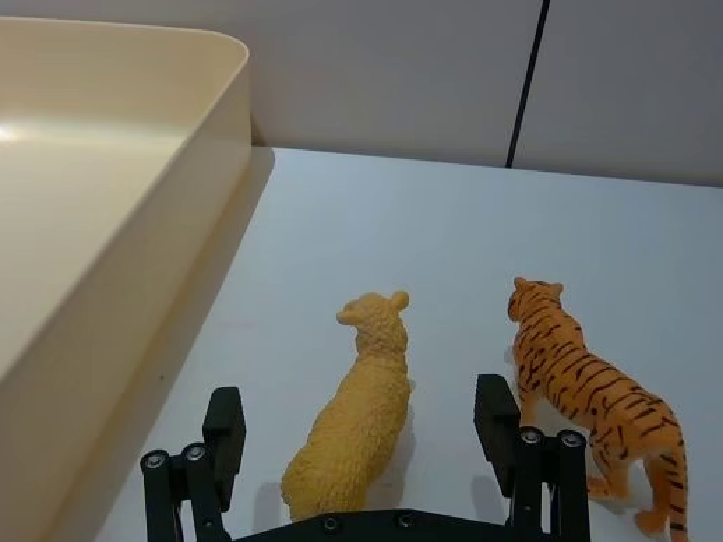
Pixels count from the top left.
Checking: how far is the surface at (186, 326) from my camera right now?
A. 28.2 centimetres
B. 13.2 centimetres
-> A
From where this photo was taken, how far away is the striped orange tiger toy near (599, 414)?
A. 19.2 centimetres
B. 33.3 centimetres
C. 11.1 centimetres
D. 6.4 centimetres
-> A
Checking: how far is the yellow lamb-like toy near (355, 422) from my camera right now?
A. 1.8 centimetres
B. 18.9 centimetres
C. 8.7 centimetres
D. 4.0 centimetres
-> B
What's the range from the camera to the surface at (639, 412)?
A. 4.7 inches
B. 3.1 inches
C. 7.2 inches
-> C
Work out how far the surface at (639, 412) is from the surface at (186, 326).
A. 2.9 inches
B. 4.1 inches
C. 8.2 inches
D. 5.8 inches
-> C
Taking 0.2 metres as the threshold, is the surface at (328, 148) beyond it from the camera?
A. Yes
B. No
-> A
